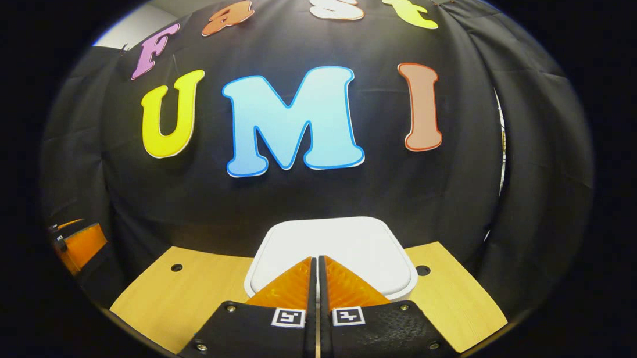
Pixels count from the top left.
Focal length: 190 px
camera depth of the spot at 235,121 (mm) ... 418
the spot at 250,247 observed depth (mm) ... 547
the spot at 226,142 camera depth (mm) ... 438
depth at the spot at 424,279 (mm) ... 412
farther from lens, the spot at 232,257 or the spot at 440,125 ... spot at 232,257
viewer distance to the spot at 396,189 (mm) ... 504
